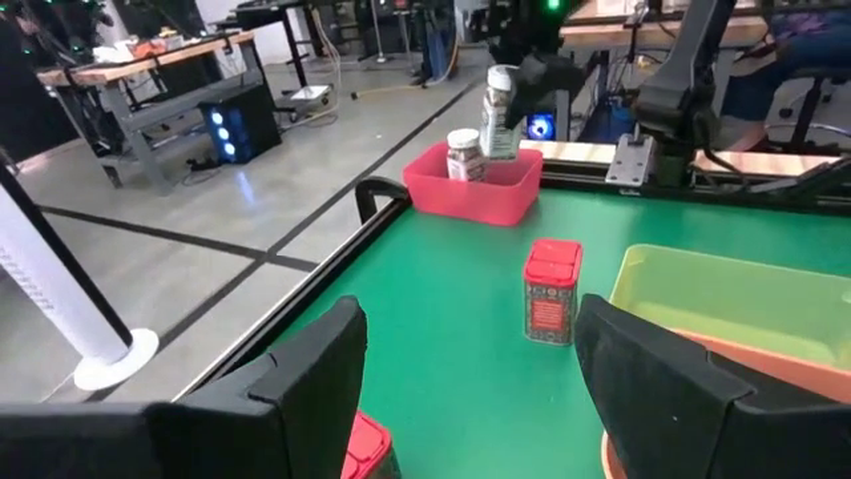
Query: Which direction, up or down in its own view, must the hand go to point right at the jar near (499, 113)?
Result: That's a move up.
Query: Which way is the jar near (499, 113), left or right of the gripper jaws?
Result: My answer: right.
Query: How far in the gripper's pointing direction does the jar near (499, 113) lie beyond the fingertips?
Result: About 39.9cm, forward only.
